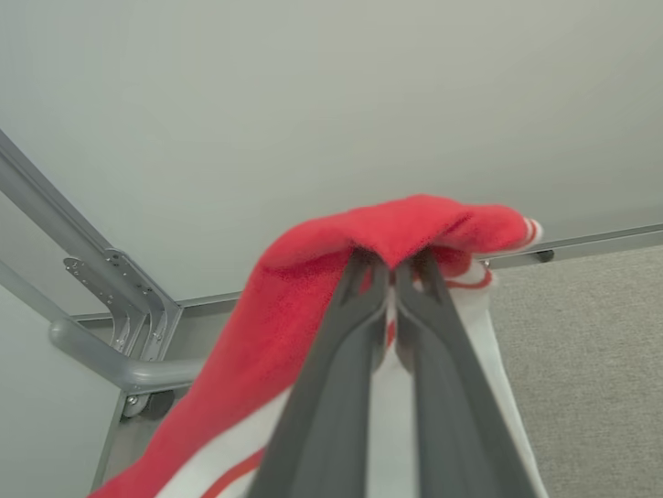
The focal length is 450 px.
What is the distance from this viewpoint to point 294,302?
0.416 feet

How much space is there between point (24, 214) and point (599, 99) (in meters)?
0.746

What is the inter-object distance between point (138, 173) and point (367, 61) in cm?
32.2

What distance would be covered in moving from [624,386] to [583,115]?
37.2 cm

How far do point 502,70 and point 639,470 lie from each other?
395 millimetres

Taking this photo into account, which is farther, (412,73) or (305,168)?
(305,168)

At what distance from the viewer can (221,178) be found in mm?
585

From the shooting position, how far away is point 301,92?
19.36 inches

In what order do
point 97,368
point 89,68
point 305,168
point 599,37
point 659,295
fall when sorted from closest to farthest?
point 659,295, point 599,37, point 89,68, point 305,168, point 97,368

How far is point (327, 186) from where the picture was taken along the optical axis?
0.590 metres

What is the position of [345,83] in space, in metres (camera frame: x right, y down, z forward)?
(0.015, -0.183, 0.483)

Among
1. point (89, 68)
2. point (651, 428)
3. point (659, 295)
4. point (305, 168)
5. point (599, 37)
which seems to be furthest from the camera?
point (305, 168)

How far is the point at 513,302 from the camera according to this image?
1.009 feet

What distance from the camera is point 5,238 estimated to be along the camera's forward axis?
0.609m

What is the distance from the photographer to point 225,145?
547 mm

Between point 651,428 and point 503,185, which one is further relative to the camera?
point 503,185

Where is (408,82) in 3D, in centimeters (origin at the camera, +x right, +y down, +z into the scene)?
(8.5, -18.4, 47.8)

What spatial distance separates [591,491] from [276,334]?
0.200 metres

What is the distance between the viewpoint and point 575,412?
0.807 feet

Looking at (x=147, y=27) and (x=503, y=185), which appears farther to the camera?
(x=503, y=185)

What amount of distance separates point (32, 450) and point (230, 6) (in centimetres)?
55.0

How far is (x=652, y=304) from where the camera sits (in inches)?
10.65

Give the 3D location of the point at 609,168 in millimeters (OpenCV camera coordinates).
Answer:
(369, -105, 551)
